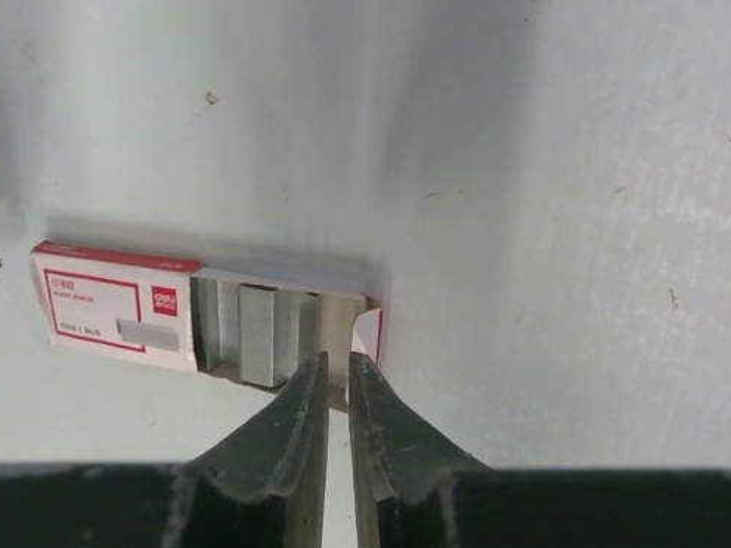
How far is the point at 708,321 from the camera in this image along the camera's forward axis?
0.148 meters

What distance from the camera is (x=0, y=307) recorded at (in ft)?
0.735

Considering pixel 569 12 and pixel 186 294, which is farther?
pixel 186 294

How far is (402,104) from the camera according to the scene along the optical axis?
0.152 meters

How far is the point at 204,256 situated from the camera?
0.611 ft

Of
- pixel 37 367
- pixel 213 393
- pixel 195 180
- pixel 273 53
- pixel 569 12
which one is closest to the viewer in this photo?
pixel 569 12

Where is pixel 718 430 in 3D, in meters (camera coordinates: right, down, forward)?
(0.095, 0.042, 0.156)

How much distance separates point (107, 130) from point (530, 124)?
128 millimetres

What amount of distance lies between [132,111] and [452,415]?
13.6 centimetres

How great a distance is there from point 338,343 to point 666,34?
4.54 inches

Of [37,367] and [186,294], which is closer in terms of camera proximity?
[186,294]

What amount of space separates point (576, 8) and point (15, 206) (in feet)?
0.626

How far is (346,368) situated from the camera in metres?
0.181

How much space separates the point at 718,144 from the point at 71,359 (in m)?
0.224

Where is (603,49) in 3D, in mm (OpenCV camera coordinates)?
(54, -51, 135)

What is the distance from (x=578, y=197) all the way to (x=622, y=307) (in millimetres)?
32

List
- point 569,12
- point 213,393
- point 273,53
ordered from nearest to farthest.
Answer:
1. point 569,12
2. point 273,53
3. point 213,393

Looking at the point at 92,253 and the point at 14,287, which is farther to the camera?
the point at 14,287

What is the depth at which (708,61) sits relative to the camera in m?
0.130

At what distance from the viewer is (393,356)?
0.584ft

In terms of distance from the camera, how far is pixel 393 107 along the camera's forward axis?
0.502 ft

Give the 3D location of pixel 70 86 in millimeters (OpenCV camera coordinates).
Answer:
(-93, -59, 180)

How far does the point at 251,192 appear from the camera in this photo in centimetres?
17.3
